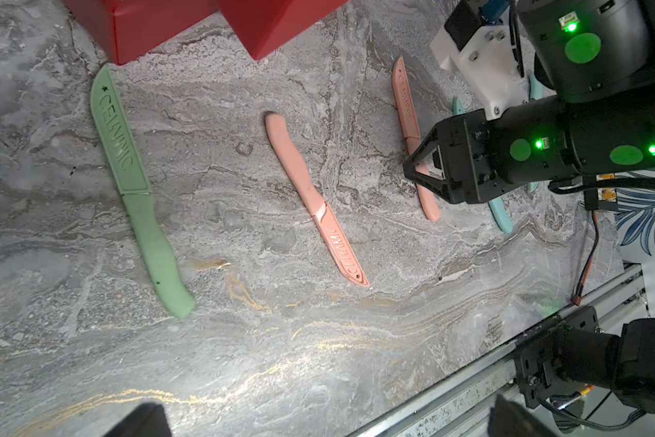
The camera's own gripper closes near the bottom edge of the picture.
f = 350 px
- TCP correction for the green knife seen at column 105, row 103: Left 15.3 cm; up 5.1 cm
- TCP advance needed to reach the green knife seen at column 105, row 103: 18.5 cm
